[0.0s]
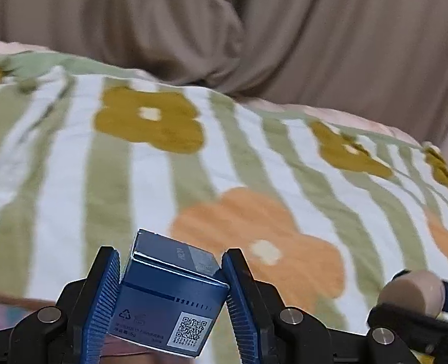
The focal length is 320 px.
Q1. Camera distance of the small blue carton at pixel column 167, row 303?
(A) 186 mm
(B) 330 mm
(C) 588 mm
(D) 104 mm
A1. (D)

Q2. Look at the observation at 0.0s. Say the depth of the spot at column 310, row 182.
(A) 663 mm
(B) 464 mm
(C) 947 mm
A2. (A)

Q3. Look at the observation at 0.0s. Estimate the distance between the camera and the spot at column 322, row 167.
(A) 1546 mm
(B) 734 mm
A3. (B)

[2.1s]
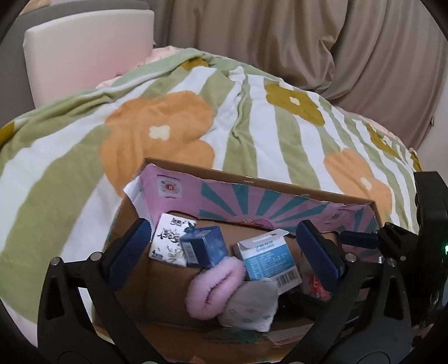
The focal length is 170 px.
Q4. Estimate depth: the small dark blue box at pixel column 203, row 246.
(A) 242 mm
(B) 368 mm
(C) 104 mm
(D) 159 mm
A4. (D)

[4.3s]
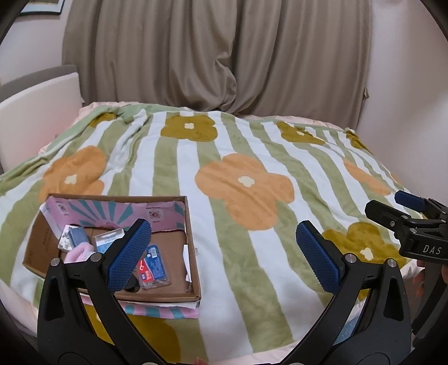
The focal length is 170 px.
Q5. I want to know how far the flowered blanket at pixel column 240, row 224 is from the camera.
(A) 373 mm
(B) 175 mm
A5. (A)

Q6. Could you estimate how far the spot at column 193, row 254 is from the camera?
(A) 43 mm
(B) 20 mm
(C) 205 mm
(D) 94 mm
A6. (C)

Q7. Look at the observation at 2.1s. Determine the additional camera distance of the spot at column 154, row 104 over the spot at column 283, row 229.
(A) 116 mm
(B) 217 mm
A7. (A)

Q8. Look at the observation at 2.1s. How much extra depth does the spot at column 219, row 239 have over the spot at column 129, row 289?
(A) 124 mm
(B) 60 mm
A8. (B)

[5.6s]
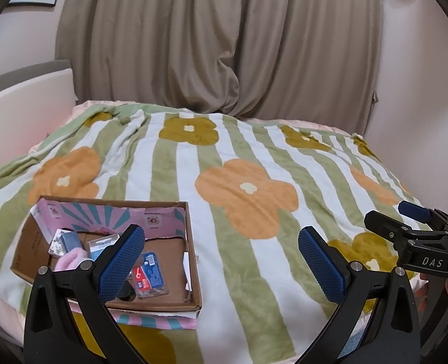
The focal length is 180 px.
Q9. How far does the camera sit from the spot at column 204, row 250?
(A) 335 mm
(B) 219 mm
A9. (A)

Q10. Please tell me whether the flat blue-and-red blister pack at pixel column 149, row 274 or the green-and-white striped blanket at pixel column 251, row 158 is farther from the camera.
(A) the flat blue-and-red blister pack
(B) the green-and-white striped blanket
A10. (B)

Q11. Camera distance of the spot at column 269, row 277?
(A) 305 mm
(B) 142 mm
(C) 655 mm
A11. (A)

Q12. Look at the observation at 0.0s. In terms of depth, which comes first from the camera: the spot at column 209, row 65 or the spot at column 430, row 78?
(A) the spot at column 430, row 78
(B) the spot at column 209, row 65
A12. (B)

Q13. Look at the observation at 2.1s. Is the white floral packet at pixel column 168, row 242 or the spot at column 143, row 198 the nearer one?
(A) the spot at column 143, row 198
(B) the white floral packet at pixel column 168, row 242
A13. (A)

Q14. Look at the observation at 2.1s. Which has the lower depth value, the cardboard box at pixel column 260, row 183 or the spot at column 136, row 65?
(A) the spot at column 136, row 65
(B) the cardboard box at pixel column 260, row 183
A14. (B)

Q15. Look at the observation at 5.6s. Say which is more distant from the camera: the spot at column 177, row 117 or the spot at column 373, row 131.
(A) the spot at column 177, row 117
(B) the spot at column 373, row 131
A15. (B)

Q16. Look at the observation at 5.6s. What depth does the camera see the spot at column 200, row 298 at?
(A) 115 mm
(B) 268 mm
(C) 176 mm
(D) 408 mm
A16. (C)

